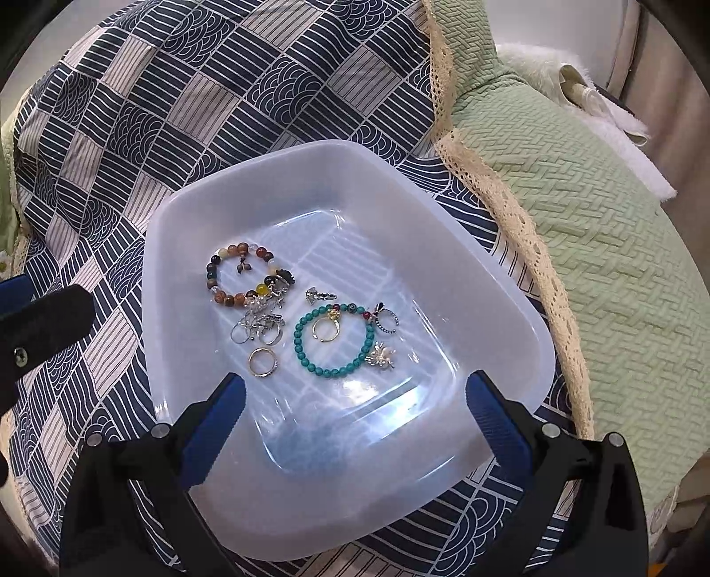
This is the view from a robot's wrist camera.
**what is distance between point [259, 129] and point [207, 241]
Options: 3.7 cm | 15.4 cm | 7.5 cm | 1.8 cm**
15.4 cm

**camera to point [331, 192] distance pls
Options: 16.8 cm | 27.2 cm**
27.2 cm

**Could you check if point [259, 129] is closer to the camera than 15 cm?
Options: Yes | No**
No

**What's the z-distance of point [285, 129] from the camera?
Options: 119.4 cm | 28.5 cm | 58.3 cm**
28.5 cm

